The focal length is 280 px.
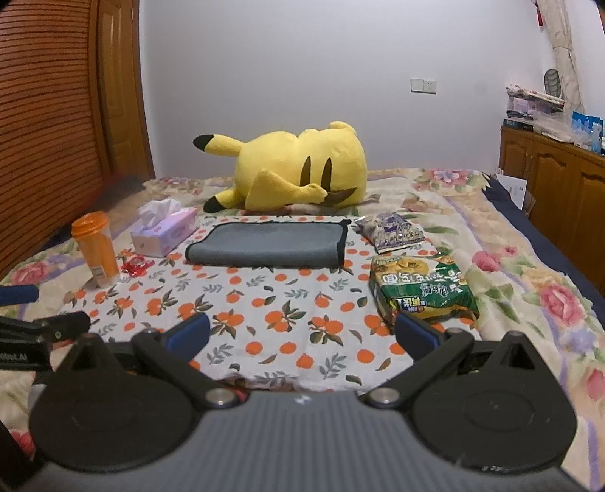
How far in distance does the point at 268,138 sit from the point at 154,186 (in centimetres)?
57.4

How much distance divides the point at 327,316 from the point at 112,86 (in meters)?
1.999

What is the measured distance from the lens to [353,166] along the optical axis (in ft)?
2.359

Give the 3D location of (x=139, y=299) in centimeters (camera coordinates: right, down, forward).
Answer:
(-28.2, 8.8, 41.7)

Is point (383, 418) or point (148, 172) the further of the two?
point (148, 172)

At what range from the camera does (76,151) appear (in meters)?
0.734

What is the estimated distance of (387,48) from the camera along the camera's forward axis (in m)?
1.372

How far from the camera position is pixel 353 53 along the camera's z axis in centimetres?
142.5

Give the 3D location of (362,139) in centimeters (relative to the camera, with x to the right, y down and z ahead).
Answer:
(37.6, -69.6, 168.3)

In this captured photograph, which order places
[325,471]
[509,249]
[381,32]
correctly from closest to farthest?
[325,471] → [509,249] → [381,32]

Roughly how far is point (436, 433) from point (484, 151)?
6.785 feet

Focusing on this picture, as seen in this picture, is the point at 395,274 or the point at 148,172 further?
the point at 148,172

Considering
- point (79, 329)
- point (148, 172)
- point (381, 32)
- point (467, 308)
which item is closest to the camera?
point (79, 329)

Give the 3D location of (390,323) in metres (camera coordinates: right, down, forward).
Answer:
(0.116, 0.101, 0.354)

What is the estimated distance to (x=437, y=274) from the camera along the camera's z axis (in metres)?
0.384

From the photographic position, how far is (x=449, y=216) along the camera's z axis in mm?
687

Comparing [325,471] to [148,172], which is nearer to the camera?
[325,471]

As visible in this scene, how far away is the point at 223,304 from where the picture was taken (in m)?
0.406

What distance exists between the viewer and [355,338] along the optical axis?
32.8 cm

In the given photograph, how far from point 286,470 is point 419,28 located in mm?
2024

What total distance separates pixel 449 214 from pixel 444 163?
118.2 centimetres

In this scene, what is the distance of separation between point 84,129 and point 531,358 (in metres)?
1.243

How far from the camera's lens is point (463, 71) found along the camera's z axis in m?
1.335
